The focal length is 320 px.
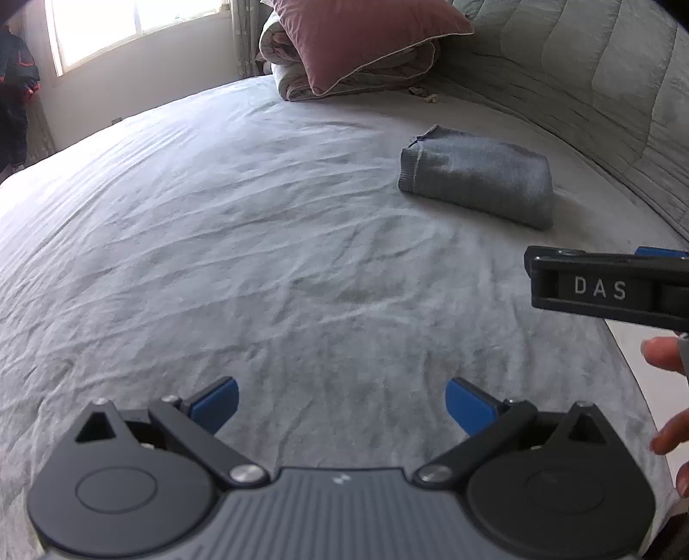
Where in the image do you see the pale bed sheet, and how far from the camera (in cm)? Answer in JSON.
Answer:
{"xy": [215, 241], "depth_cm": 33.1}

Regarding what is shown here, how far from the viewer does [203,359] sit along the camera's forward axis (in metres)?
0.227

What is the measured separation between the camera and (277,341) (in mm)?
237

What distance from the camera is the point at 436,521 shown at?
0.155 feet

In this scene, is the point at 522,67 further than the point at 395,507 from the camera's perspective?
Yes

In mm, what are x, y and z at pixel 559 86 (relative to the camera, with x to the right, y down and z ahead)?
(458, -453, 439)

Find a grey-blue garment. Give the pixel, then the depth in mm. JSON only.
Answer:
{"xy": [479, 179], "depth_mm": 313}

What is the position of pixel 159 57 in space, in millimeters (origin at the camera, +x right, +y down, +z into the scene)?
(-1242, -1667, 1438)

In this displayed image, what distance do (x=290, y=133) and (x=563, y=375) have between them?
0.564 meters

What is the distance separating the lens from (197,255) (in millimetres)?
317

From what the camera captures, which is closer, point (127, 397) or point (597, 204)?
point (127, 397)

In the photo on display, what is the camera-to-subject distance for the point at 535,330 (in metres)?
0.234

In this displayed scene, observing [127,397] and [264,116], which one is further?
[264,116]

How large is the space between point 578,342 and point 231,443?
0.927ft

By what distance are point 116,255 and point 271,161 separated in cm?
26.9

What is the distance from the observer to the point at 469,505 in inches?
2.01

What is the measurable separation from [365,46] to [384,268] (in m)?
0.576

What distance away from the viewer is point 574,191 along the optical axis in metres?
0.373

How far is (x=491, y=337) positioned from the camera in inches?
9.20
